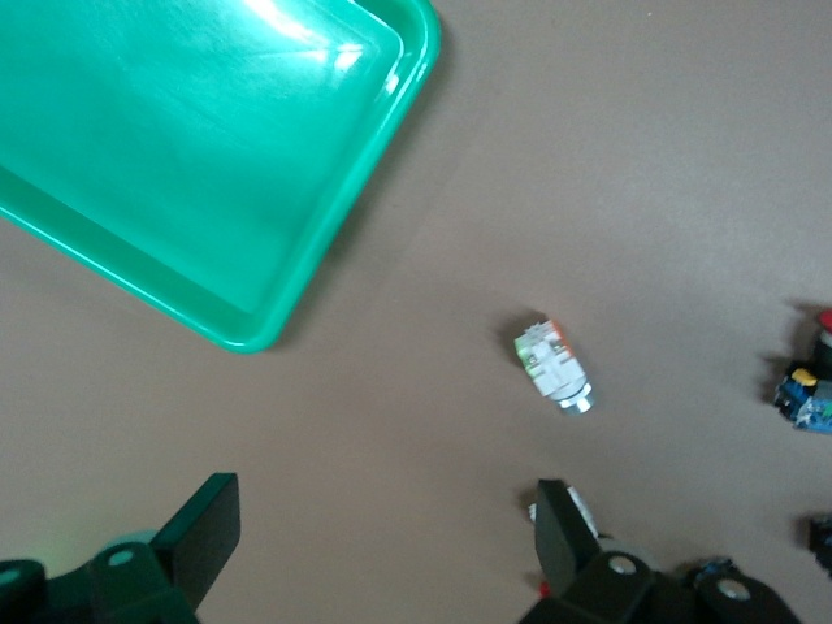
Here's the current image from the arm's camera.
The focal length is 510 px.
Looking through the camera, the green tray at 196,157 is about 328 mm away.
Looking through the camera, the white-grey button at 553,363 is about 322 mm away.
The green tray at 196,157 and the white-grey button at 553,363 are 267 mm apart.
The actual length of the white-grey button at 553,363 is close to 68 mm.
The width across the white-grey button at 553,363 works out to 31 mm.
